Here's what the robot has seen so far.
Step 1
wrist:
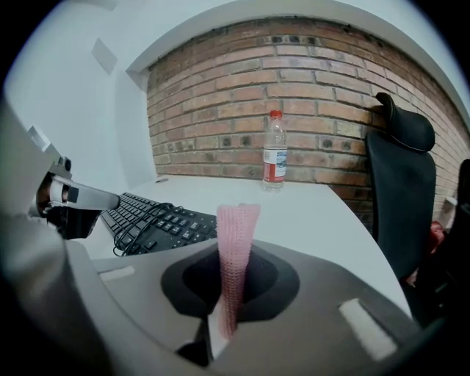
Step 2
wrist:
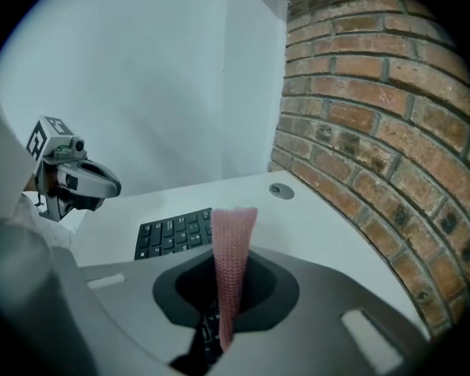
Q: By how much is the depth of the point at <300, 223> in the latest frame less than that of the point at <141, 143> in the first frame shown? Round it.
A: 31 cm
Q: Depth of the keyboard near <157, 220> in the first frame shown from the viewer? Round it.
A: 17 cm
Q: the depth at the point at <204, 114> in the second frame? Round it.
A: 32 cm
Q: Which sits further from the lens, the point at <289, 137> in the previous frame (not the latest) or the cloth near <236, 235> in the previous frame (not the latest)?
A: the point at <289, 137> in the previous frame (not the latest)
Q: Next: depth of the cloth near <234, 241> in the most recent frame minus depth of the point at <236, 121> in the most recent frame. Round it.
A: -28 cm
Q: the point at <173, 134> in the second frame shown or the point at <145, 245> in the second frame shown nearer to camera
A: the point at <145, 245> in the second frame shown
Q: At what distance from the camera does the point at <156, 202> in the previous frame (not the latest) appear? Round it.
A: 24 cm
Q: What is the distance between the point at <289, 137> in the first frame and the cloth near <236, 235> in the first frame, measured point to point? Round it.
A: 39 cm
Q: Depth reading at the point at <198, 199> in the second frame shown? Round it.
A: 25 cm
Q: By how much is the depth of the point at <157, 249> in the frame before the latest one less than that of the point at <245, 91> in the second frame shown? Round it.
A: 18 cm
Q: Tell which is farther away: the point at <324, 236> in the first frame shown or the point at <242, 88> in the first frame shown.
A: the point at <242, 88> in the first frame shown
